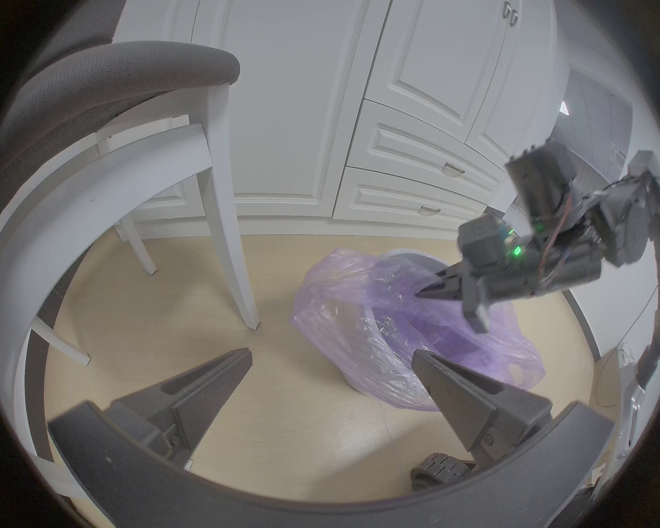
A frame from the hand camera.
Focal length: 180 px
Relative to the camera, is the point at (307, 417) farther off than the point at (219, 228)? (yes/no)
yes
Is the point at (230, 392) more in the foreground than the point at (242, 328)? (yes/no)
yes
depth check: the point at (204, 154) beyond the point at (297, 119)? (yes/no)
no
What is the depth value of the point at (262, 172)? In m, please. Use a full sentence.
The estimated depth of the point at (262, 172) from the camera is 0.419 m.
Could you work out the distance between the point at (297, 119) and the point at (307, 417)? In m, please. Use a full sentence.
The actual distance between the point at (297, 119) and the point at (307, 417) is close to 0.632 m.
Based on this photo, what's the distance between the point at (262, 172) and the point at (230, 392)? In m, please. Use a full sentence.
The distance from the point at (262, 172) to the point at (230, 392) is 0.482 m.
